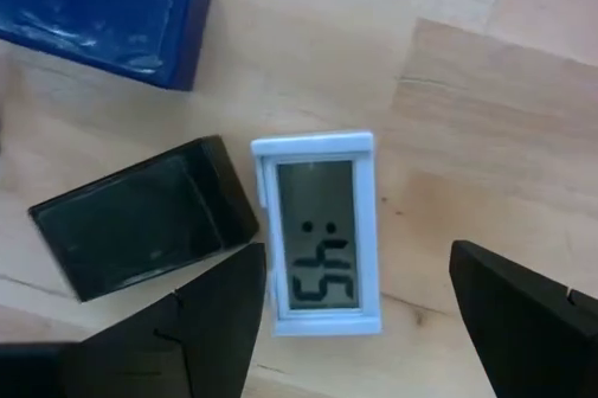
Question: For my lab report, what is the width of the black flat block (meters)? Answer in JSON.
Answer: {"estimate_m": 0.034}

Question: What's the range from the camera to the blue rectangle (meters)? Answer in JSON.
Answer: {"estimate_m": 0.104}

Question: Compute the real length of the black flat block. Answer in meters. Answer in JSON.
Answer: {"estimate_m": 0.063}

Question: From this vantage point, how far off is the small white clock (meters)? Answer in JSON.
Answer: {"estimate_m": 0.118}

